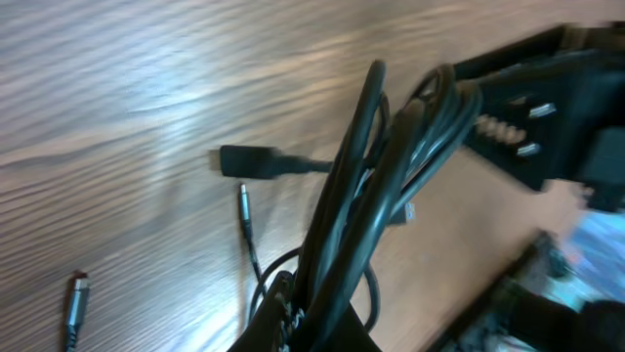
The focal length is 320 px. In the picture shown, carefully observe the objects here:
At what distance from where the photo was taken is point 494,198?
426 mm

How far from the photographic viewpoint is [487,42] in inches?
15.46

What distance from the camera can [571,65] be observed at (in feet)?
0.43

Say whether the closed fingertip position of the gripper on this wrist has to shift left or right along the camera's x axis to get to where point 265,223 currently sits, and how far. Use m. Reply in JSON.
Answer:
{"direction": "left", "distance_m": 0.040}

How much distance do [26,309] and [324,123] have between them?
9.74 inches

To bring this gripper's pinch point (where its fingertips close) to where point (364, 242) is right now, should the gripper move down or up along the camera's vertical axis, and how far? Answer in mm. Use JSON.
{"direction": "up", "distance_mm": 19}

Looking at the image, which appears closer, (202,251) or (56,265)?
(56,265)

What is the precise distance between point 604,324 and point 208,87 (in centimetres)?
43.1

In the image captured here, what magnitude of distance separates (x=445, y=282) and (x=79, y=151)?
1.295 feet

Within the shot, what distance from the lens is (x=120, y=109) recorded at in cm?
21.1

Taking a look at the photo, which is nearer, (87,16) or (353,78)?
(87,16)

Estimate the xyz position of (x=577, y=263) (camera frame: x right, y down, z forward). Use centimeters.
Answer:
(76.7, 25.2, 91.1)

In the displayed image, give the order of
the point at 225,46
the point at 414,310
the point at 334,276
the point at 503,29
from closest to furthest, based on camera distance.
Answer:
the point at 334,276
the point at 225,46
the point at 414,310
the point at 503,29

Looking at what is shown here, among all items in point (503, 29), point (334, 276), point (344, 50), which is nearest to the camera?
point (334, 276)

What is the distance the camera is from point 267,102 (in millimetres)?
261

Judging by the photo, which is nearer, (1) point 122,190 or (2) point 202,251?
(1) point 122,190

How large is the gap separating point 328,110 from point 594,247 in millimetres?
980

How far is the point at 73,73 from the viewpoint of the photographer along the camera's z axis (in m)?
0.20

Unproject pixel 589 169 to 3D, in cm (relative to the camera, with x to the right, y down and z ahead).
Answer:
(12.3, -0.3, 14.0)

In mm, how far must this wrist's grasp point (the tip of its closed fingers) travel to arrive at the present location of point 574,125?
135

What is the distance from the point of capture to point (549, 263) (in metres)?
0.47

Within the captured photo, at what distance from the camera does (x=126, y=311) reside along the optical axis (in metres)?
0.22

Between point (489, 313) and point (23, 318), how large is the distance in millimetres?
459

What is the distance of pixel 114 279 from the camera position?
21.7 centimetres

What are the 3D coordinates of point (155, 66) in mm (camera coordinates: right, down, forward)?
(-110, -76, 219)

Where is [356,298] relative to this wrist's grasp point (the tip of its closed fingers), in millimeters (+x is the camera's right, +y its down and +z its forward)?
(45, 91, 229)
